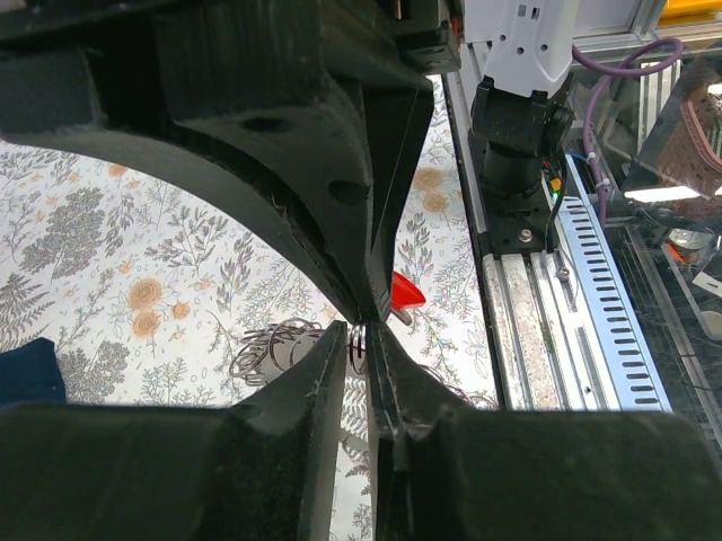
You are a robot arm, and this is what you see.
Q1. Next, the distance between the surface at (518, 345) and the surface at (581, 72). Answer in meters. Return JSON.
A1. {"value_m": 0.47}

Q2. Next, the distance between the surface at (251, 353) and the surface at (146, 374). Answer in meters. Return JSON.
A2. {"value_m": 0.11}

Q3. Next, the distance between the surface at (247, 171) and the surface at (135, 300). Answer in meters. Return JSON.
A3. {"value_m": 0.47}

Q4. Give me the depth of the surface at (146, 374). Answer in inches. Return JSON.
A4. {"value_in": 17}

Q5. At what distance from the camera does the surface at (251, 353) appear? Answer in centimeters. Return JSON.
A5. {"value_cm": 43}

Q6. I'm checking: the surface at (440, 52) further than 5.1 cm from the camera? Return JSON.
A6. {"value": true}

